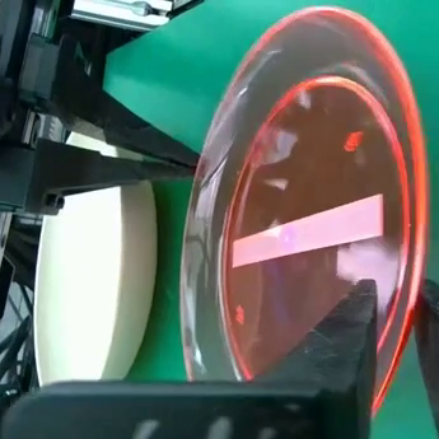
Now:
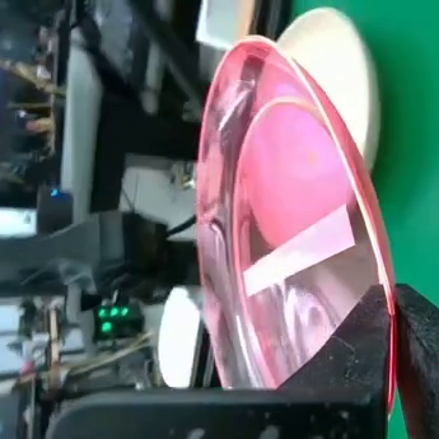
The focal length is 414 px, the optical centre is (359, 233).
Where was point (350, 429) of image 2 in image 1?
on the gripper
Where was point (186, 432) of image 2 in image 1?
on the gripper
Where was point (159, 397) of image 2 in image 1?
on the gripper
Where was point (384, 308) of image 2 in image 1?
on the gripper
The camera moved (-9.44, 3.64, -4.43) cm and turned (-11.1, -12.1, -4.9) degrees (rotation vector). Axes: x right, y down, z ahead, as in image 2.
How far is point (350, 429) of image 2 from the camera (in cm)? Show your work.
Same point in image 1: it moves with the camera, so can't triangulate
Estimated depth ≈ 3.5 cm
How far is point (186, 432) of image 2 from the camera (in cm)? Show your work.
Same point in image 1: it moves with the camera, so can't triangulate
Estimated depth ≈ 3.5 cm
